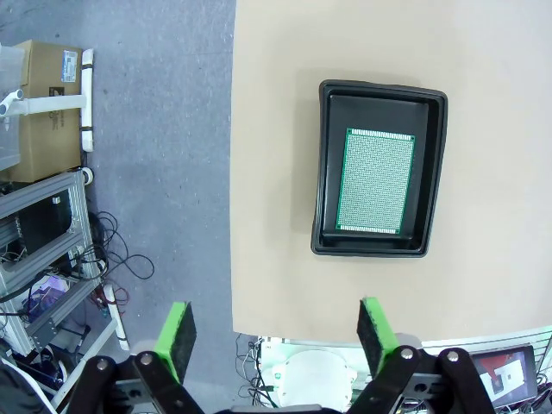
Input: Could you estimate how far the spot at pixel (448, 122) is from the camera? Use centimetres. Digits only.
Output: 31.4
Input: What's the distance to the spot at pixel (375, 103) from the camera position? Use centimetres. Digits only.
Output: 31.5
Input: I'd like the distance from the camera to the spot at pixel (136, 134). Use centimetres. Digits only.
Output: 124.9
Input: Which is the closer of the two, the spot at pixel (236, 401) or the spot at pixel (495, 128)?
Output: spot at pixel (495, 128)
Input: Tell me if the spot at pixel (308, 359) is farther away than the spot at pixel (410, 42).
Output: Yes
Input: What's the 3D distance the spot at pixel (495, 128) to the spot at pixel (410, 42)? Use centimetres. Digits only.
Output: 14.9
